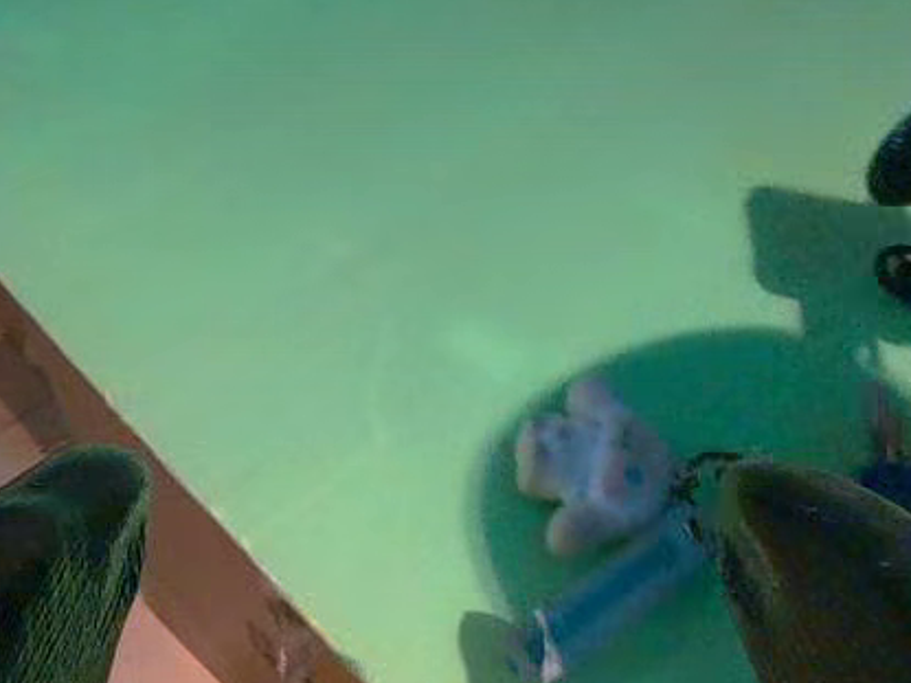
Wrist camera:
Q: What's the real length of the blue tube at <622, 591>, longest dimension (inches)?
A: 2.2 in
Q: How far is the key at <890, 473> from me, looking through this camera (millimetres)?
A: 239 mm
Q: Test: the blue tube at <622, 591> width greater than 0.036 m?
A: no
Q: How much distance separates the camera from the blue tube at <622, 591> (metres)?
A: 0.207 m
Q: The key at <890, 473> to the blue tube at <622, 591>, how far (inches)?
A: 3.5 in
